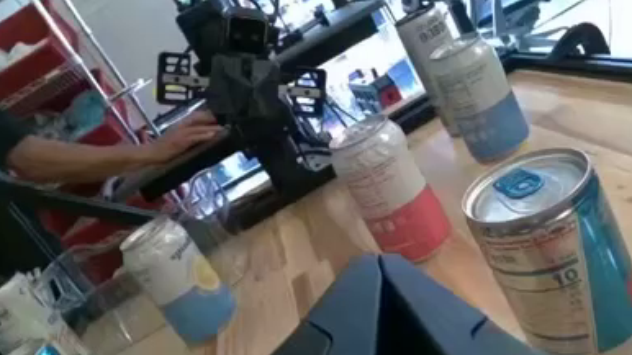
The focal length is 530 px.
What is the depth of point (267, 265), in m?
0.620
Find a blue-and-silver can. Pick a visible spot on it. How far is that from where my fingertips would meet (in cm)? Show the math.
Where the fingertips would meet: at (385, 275), depth ~ 10.9 cm
Blue-and-silver can: at (480, 102), depth ~ 52.1 cm
Forward = object depth - fingertip depth = 52.1 - 10.9 = 41.2 cm
Right of the fingertips ~ 13.3 cm
Down from the fingertips ~ -10.0 cm
Distance = sqrt(forward**2 + right**2 + down**2) = sqrt(41.2**2 + 13.3**2 + (-10.0)**2) = 44.4 cm
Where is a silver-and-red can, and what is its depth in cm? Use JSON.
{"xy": [423, 28], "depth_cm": 60.9}
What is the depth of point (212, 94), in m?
0.559
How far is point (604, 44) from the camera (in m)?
0.669
